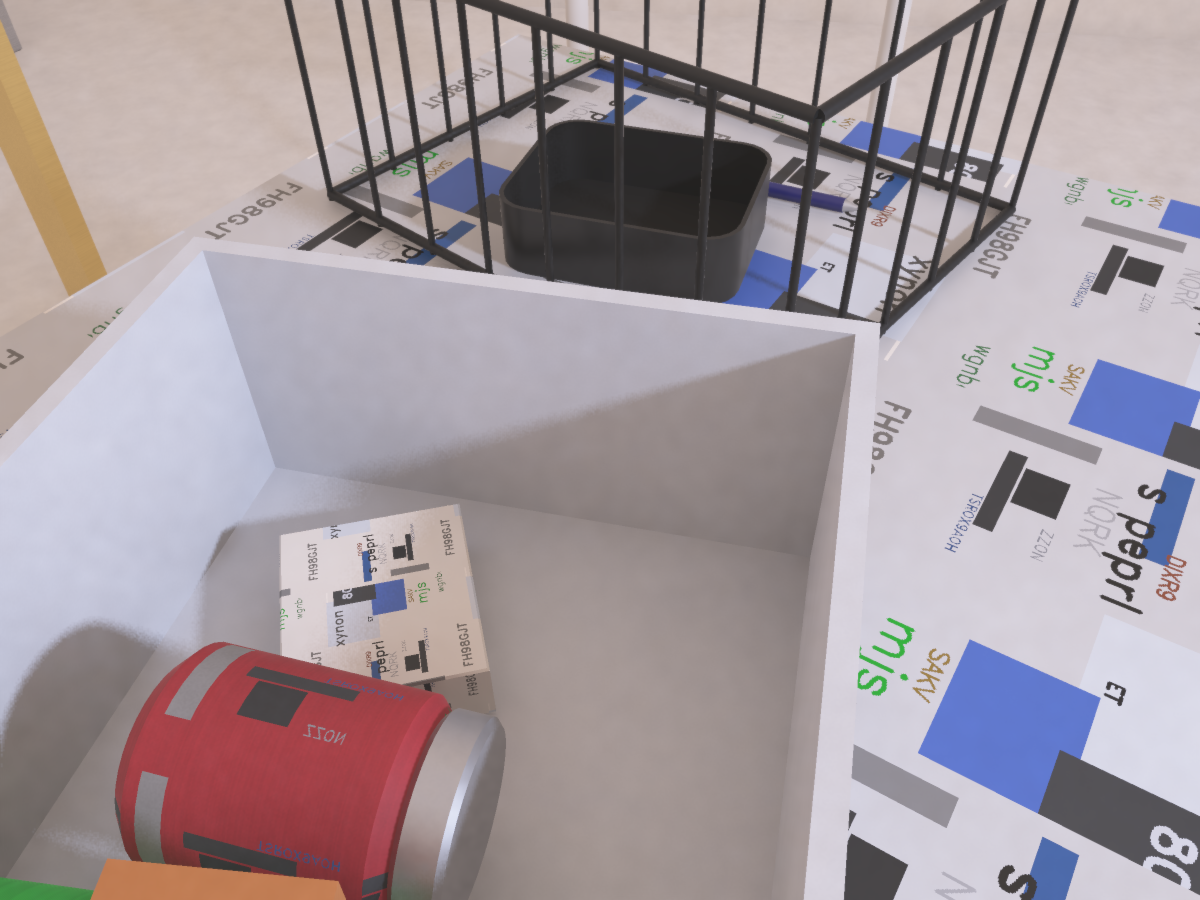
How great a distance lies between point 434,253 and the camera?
59.1 cm

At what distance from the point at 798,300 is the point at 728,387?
0.21m

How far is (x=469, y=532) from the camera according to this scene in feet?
1.43

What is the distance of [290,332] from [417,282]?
6.7cm

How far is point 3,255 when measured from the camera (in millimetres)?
2012

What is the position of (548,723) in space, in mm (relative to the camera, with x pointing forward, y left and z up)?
(369, 19, -100)

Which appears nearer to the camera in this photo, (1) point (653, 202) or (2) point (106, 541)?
(2) point (106, 541)

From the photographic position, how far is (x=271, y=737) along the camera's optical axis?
0.888 feet

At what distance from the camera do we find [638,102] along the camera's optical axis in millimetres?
736

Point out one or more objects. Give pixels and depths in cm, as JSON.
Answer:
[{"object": "tray", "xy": [647, 203], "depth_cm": 62.9}]

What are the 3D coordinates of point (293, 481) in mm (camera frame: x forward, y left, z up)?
(459, 139, -14)

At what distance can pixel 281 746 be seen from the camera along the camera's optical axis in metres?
0.27

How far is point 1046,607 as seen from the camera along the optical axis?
40.6 cm

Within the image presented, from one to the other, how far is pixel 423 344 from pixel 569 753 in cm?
16.3

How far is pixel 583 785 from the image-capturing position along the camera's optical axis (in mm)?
351

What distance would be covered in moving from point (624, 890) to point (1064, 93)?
103.06 inches

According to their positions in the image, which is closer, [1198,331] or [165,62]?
[1198,331]

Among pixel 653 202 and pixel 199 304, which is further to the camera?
pixel 653 202
